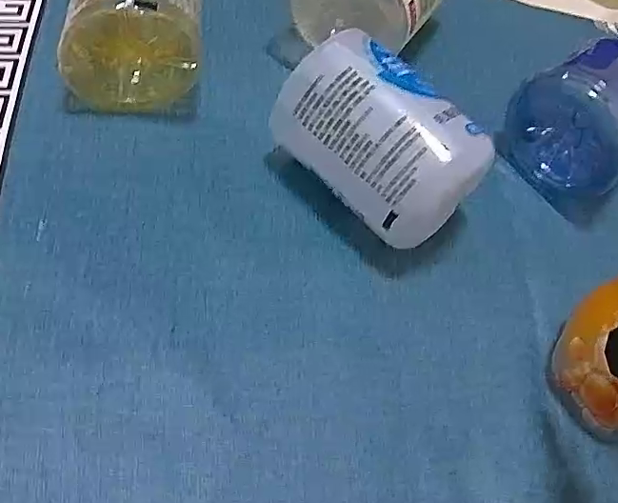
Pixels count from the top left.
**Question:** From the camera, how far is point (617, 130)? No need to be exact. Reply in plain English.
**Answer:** Point (617, 130) appears at a camera distance of 306 millimetres.

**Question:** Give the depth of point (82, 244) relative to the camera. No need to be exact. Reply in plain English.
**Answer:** In this image, the depth of point (82, 244) is roughly 261 millimetres.

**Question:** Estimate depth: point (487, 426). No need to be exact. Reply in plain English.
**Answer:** In camera coordinates, point (487, 426) has a depth of 265 millimetres.

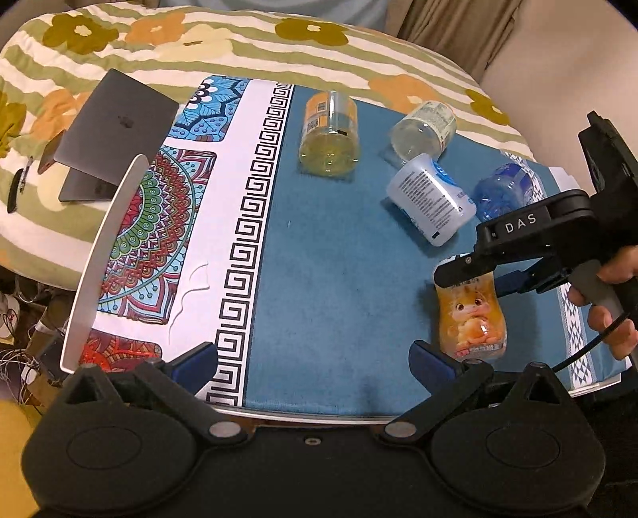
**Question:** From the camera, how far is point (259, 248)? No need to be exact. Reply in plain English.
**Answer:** Point (259, 248) appears at a camera distance of 248 millimetres.

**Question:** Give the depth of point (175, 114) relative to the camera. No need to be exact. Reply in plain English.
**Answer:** In this image, the depth of point (175, 114) is roughly 548 millimetres.

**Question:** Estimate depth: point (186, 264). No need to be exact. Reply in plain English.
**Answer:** In camera coordinates, point (186, 264) has a depth of 228 millimetres.

